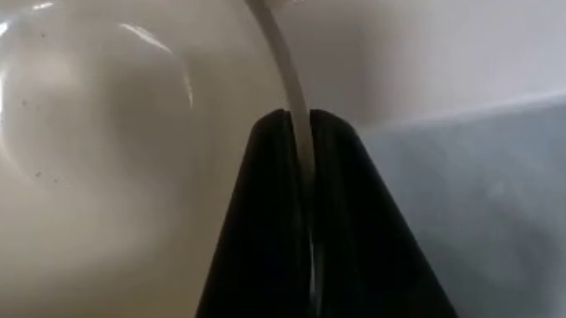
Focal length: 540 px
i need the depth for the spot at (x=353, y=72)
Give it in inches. 18.7 in
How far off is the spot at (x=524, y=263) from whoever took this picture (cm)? 57.7 cm
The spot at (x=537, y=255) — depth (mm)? 573 mm
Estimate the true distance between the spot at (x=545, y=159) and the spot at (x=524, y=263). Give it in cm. 11.4 cm
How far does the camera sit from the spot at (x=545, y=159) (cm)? 56.0 cm
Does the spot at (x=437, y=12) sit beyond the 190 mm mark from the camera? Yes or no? Yes
